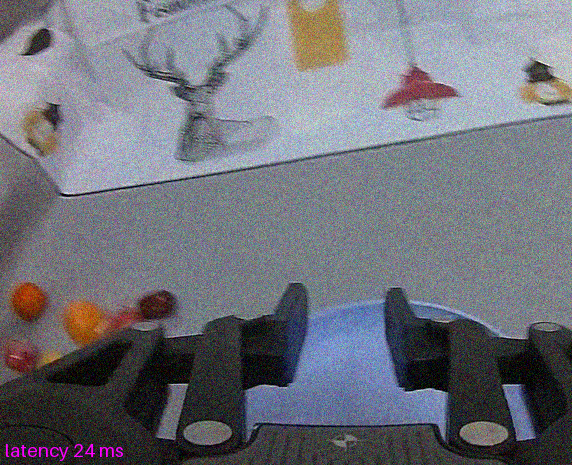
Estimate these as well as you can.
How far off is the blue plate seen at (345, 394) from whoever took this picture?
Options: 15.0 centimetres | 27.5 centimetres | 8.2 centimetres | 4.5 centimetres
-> 27.5 centimetres
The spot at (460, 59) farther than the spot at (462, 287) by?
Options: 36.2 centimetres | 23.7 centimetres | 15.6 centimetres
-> 15.6 centimetres
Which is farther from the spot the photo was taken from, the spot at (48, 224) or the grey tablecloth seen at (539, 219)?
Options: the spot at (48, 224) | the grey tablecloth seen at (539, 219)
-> the spot at (48, 224)
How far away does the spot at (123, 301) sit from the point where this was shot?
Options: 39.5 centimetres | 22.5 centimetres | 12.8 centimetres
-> 39.5 centimetres
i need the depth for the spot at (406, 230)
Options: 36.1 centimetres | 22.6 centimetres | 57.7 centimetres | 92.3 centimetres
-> 36.1 centimetres
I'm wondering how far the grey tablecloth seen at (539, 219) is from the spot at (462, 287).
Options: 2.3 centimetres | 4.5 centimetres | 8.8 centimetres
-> 8.8 centimetres
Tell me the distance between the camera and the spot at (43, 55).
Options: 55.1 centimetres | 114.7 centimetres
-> 55.1 centimetres
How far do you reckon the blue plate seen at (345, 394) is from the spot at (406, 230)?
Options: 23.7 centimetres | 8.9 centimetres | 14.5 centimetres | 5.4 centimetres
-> 14.5 centimetres
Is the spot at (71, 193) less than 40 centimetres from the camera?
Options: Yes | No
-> No
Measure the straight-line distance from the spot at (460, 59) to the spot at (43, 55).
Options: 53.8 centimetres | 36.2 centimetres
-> 53.8 centimetres
